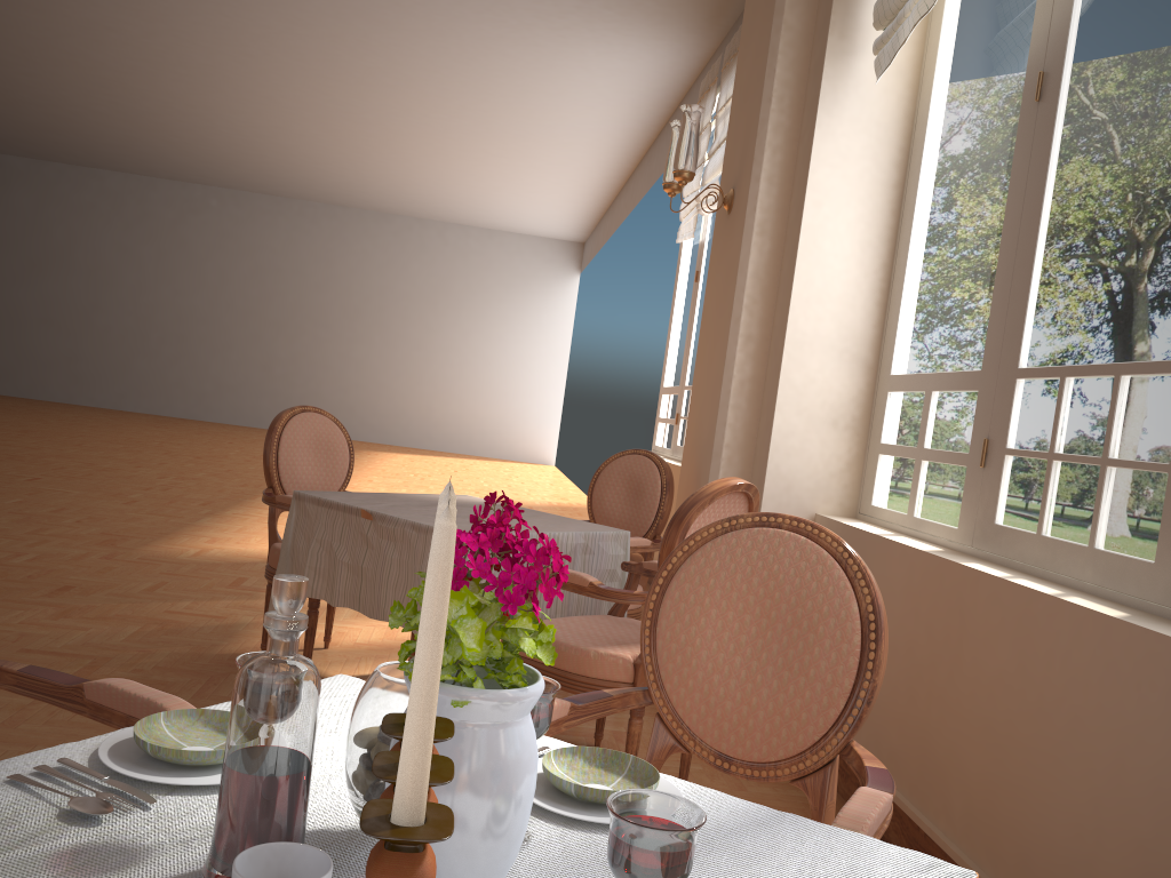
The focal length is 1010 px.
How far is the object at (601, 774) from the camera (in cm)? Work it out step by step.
Edges: (542, 765), (659, 779)
Real size ≈ 11.6 cm
Apparent size = √((659 - 542)² + (779 - 765)²) = 118 px
Distance = focal length · real size / apparent size = 1010 · 11.6 / 118 = 99.3 cm
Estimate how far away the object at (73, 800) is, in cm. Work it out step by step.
Edges: (7, 778), (112, 810)
Real size ≈ 9.0 cm
Apparent size = √((112 - 7)² + (810 - 778)²) = 110 px
Distance = focal length · real size / apparent size = 1010 · 9.0 / 110 = 82.6 cm
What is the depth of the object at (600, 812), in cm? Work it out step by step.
Edges: (536, 783), (682, 794)
Real size ≈ 14.4 cm
Apparent size = √((682 - 536)² + (794 - 783)²) = 146 px
Distance = focal length · real size / apparent size = 1010 · 14.4 / 146 = 99.6 cm
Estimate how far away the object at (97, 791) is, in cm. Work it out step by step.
Edges: (37, 765), (153, 804)
Real size ≈ 10.3 cm
Apparent size = √((153 - 37)² + (804 - 765)²) = 122 px
Distance = focal length · real size / apparent size = 1010 · 10.3 / 122 = 85.3 cm
